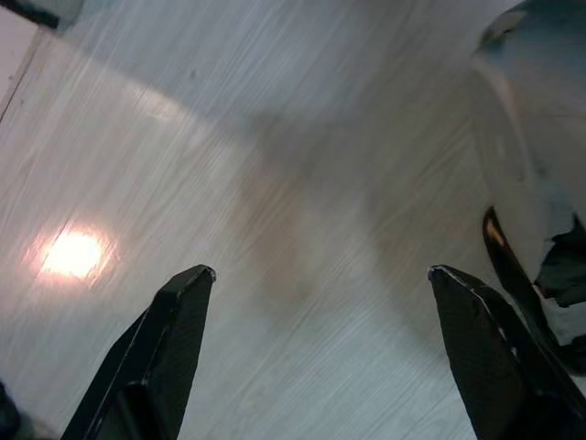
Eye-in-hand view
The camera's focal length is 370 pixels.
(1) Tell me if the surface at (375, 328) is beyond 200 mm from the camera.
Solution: yep
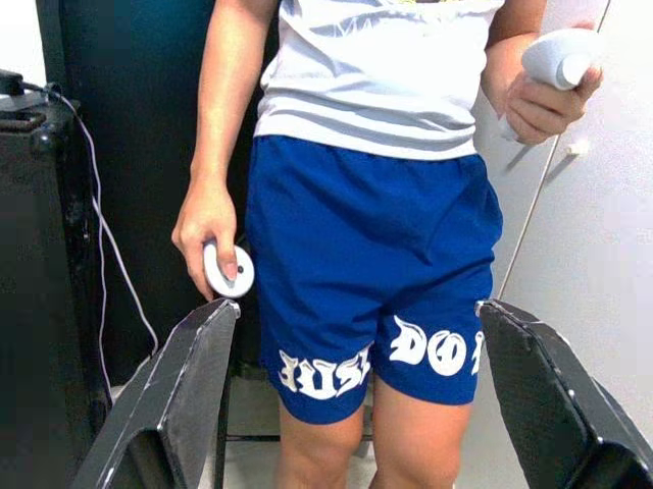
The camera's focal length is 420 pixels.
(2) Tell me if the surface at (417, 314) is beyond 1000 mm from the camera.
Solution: nope
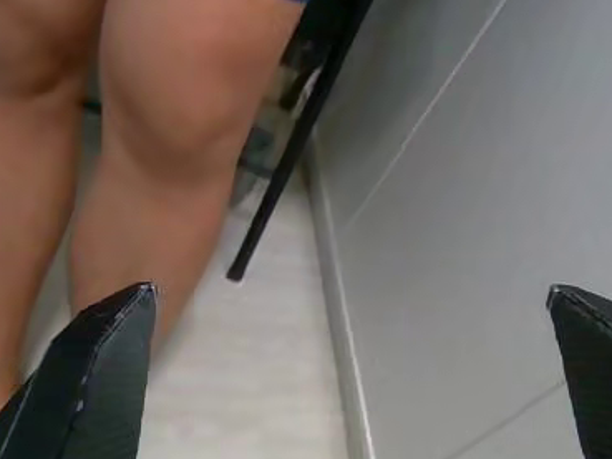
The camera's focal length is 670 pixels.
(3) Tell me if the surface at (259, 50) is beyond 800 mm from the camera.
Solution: nope
